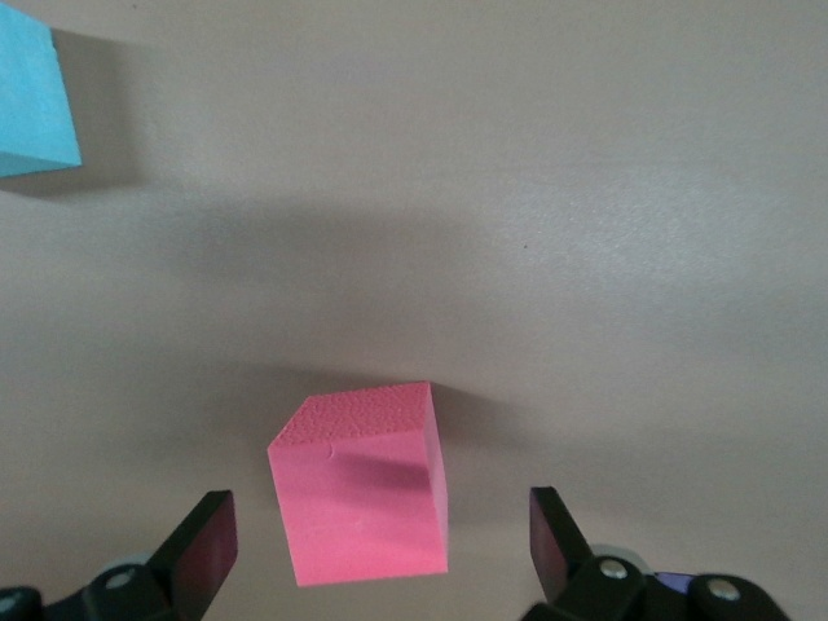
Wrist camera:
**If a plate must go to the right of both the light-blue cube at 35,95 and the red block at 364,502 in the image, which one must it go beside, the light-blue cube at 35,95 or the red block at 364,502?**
the red block

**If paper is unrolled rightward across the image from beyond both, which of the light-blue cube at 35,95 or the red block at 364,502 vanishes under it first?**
the light-blue cube

